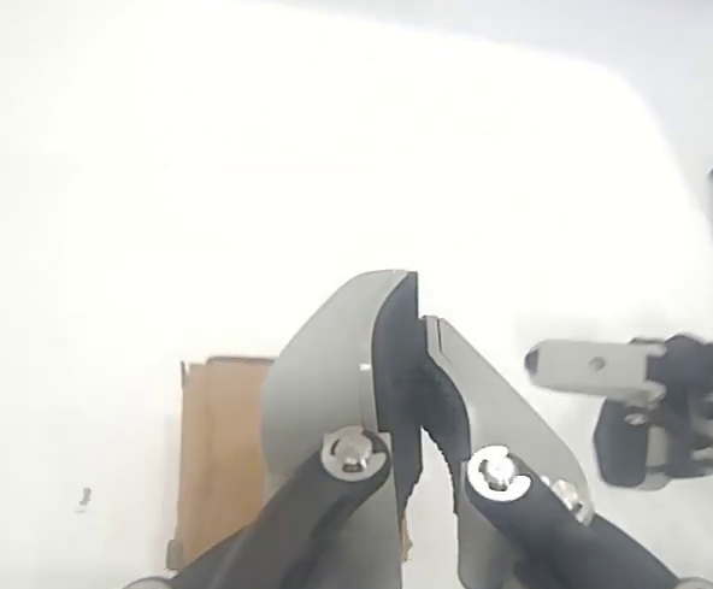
Query: Range to the carton at pixel x=218, y=451, in mm? A rough figure will do. Just the number.
Result: 251
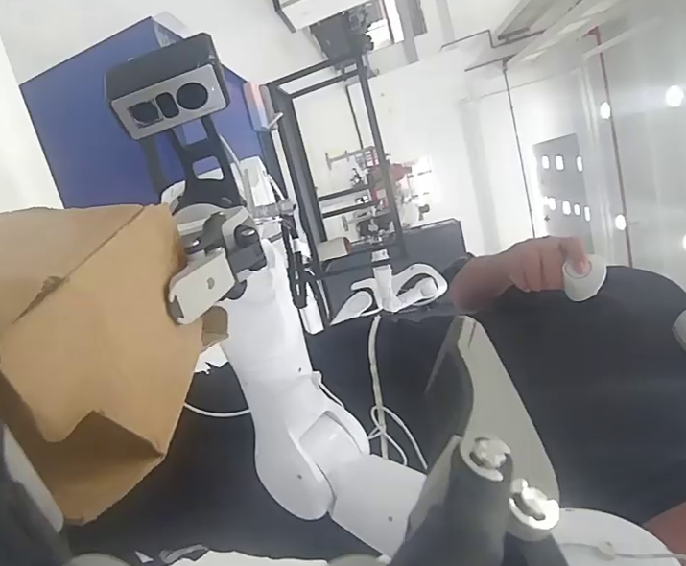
Query: Range to the carton at pixel x=89, y=333, in mm? A rough figure will do. Just the number.
Result: 132
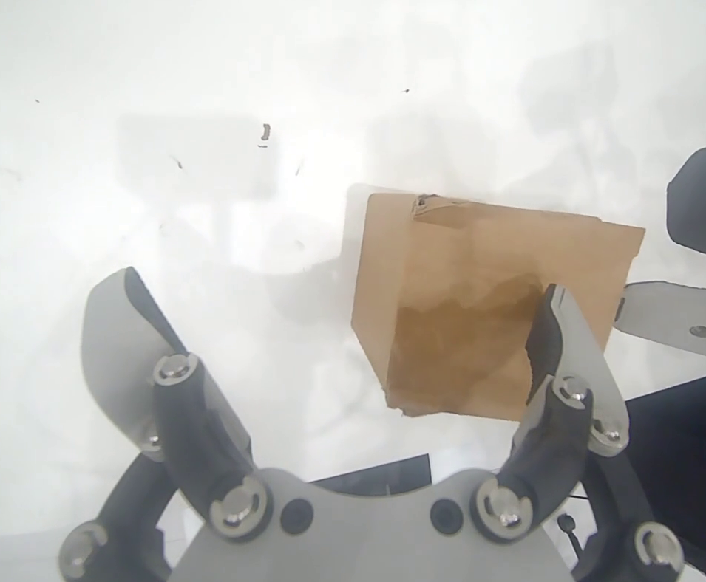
Query: Range to the carton at pixel x=479, y=294, in mm? A rough figure will do. Just the number.
Result: 127
